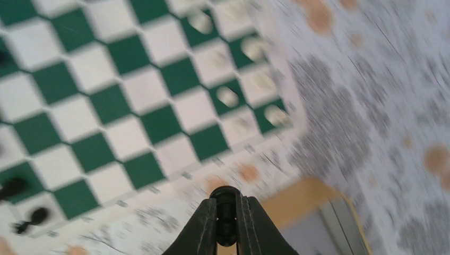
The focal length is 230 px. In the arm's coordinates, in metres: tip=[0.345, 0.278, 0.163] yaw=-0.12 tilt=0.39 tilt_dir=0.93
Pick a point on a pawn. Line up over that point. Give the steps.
Pawn: pixel (40, 215)
Going straight down, the gripper lands at: (230, 210)
Offset right in the image ≈ -0.164 m
Offset up in the image ≈ -0.060 m
Image right, in the arm's axes = (cos(yaw), sin(yaw)) = (cos(-0.12), sin(-0.12)) = (0.993, -0.120)
Image up, in the arm's axes = (-sin(yaw), cos(yaw)) = (0.120, 0.993)
Move = offset right × image right + offset up × image up = -0.164 × (0.993, -0.120) + (-0.060) × (0.120, 0.993) = (-0.170, -0.040) m
New position = tip + move = (0.345, 0.278) + (-0.170, -0.040) = (0.175, 0.238) m
Length of the move = √((-0.170)² + (-0.040)²) = 0.175 m
Already lined up (within 0.02 m)? 0.175 ≥ 0.02, so no
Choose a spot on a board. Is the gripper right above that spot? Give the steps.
Board: pixel (119, 122)
Going straight down, the gripper lands at: (230, 210)
Offset right in the image ≈ -0.083 m
Offset up in the image ≈ 0.029 m
Image right, in the arm's axes = (cos(yaw), sin(yaw)) = (cos(-0.12), sin(-0.12)) = (0.993, -0.120)
Image up, in the arm's axes = (-sin(yaw), cos(yaw)) = (0.120, 0.993)
Move = offset right × image right + offset up × image up = -0.083 × (0.993, -0.120) + 0.029 × (0.120, 0.993) = (-0.079, 0.039) m
New position = tip + move = (0.345, 0.278) + (-0.079, 0.039) = (0.266, 0.317) m
Length of the move = √((-0.079)² + 0.039²) = 0.088 m
Lined up (within 0.02 m)? 0.088 ≥ 0.02, so no
